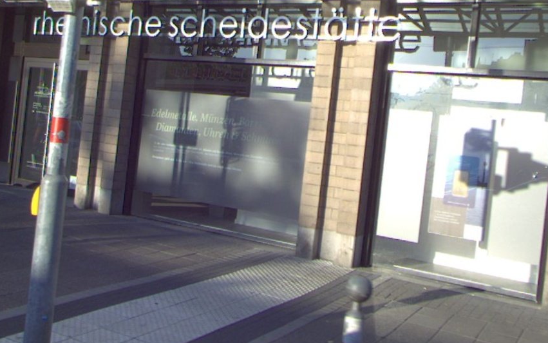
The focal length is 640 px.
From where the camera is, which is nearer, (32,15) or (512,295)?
(512,295)

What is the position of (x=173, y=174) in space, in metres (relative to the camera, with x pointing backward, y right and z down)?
(-9.07, -1.45, 0.04)

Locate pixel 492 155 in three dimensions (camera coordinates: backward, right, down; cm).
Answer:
(-712, 240, -18)

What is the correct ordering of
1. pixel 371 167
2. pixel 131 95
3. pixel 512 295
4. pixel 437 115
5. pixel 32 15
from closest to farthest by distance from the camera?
pixel 512 295
pixel 371 167
pixel 437 115
pixel 131 95
pixel 32 15

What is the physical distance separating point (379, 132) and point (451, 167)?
0.89m

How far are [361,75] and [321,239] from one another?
6.39 feet

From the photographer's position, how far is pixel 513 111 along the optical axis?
8.06 metres

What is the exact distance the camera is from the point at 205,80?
17325mm

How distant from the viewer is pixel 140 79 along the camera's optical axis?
9.27 meters

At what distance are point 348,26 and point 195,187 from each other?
3060mm

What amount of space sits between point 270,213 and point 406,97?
2.40 meters

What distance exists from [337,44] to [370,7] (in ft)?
1.85

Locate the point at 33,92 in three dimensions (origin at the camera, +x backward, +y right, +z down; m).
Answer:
(-12.23, -4.74, -1.49)

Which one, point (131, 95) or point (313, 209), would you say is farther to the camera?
point (131, 95)

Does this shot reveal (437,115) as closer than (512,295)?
No

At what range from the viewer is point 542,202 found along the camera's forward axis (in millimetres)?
6821

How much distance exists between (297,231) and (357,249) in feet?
6.94

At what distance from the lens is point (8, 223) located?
7.99m

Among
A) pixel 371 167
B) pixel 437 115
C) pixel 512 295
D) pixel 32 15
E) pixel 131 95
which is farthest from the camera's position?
pixel 32 15

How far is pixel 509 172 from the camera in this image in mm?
7002

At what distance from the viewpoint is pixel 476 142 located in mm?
7182

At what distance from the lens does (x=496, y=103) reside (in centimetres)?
813

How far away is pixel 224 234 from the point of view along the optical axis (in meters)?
8.86
